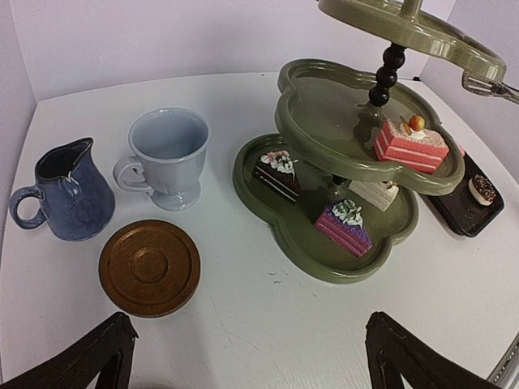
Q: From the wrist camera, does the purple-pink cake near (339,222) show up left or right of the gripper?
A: Right
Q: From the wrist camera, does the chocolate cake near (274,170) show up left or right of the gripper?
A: Right
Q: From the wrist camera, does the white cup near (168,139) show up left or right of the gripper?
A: Left
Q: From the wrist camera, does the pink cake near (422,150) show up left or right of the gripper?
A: Right
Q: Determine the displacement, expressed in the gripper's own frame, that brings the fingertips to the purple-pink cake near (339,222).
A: Right by 10 centimetres, down by 8 centimetres, forward by 20 centimetres
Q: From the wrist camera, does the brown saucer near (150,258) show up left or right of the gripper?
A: Left
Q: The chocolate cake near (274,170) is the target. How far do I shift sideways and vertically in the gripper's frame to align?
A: Right by 3 centimetres, down by 4 centimetres
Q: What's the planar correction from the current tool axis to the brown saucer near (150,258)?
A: Left by 11 centimetres, down by 9 centimetres
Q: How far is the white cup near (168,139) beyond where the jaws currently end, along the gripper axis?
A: 25 centimetres
